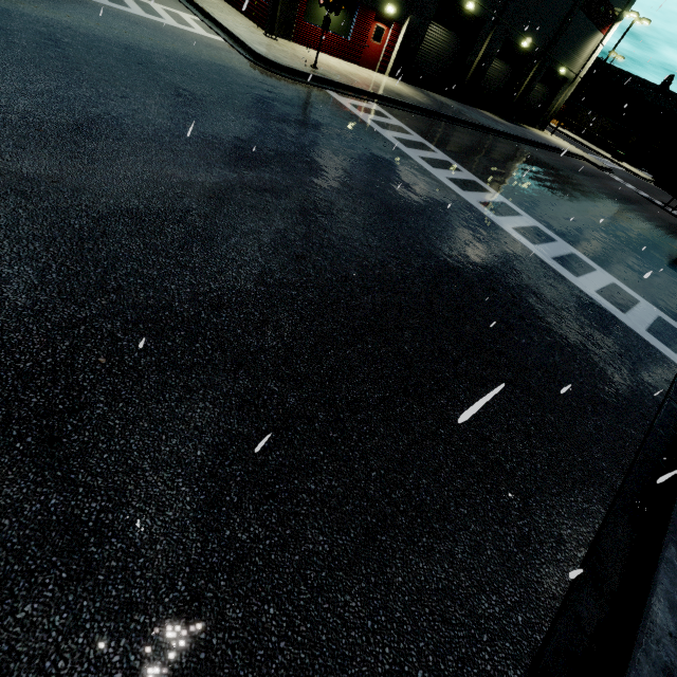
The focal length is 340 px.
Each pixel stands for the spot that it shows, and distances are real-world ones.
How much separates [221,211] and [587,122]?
255ft

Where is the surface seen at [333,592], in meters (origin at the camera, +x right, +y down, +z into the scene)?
(-0.03, 1.83, 2.43)

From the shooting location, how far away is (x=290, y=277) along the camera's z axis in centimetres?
468

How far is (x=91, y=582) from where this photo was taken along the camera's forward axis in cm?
204

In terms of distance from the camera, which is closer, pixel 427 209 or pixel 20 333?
pixel 20 333

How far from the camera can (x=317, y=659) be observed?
7.10 feet

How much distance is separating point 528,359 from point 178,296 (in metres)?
5.17

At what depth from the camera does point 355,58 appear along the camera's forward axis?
19297mm

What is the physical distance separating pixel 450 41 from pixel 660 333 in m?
24.0

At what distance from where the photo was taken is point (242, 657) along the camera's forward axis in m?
2.05

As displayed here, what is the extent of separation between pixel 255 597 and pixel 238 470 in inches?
34.0

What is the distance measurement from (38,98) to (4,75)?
31.8 inches

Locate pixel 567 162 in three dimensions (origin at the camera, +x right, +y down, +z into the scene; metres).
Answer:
(18.27, -14.05, 27.00)

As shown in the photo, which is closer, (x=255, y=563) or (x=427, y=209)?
(x=255, y=563)

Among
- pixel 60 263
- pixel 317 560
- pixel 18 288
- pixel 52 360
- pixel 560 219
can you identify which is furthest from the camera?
pixel 560 219

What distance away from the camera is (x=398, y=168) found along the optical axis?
9.83 m

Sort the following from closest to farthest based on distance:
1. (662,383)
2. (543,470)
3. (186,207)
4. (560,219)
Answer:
(543,470)
(186,207)
(662,383)
(560,219)

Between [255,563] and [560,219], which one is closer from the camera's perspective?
[255,563]

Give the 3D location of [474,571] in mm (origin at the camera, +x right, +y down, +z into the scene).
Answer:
(1158, 1988, 2885)

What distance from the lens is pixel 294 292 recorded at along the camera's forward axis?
4.50 meters

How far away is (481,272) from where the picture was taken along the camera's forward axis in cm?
705

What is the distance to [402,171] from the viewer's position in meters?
9.77

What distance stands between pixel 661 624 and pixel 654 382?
16.9 ft
